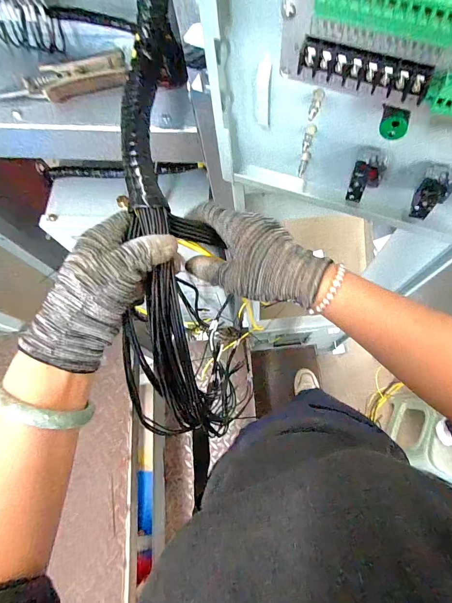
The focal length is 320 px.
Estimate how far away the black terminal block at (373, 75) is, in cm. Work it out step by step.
Endpoints: (299, 56), (429, 87)
True size ~ 7.0 cm
Size in pixels = sqrt((429 - 299)**2 + (87 - 56)**2) = 134 px
Depth = focal length * true size / size in pixels = 320 * 7.0 / 134 = 16.7 cm
